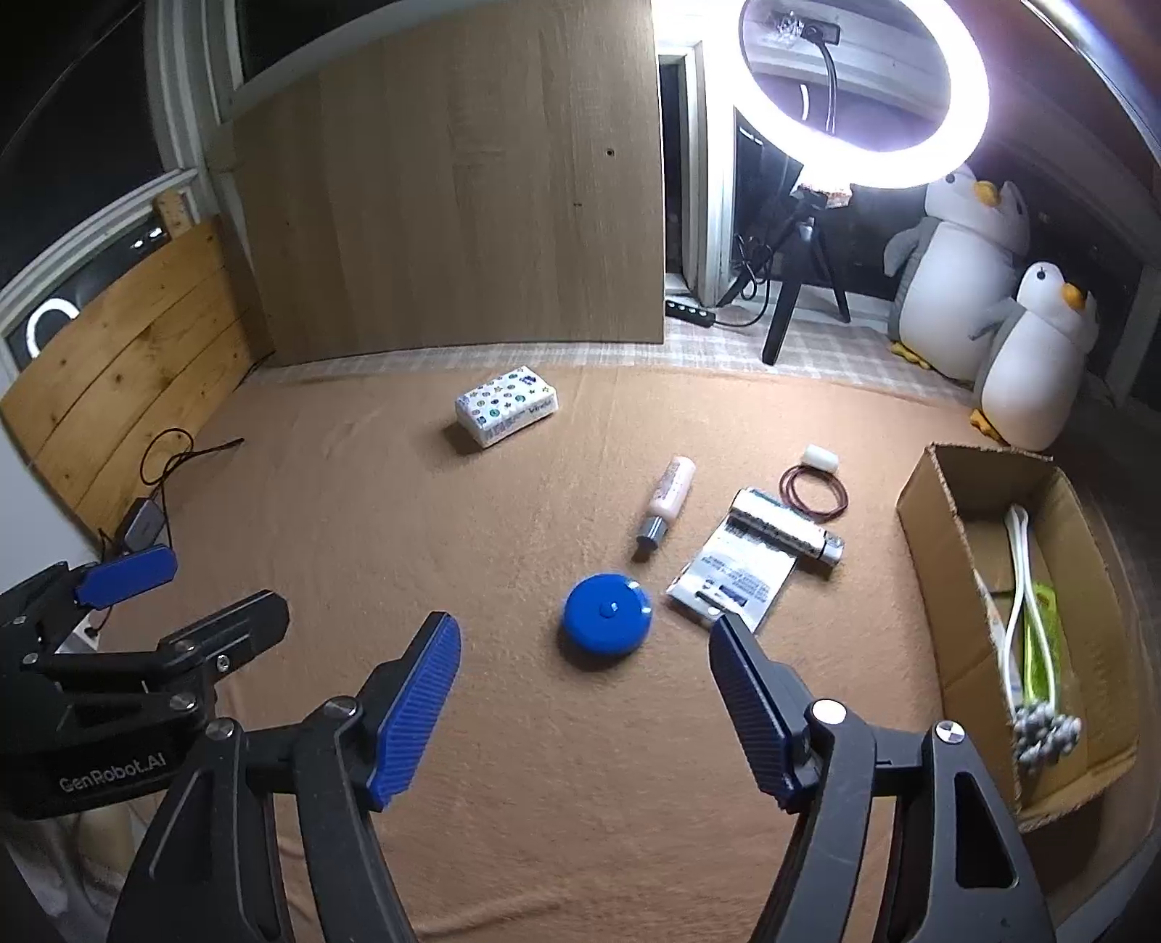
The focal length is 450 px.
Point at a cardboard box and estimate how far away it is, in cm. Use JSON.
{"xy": [949, 551], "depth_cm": 20.5}
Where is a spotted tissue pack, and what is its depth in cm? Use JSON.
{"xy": [506, 404], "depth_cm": 35.7}
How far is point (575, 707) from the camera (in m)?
0.226
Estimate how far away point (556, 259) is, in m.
0.412
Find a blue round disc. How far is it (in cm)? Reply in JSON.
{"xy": [606, 610], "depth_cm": 24.8}
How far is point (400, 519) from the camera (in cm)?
32.5
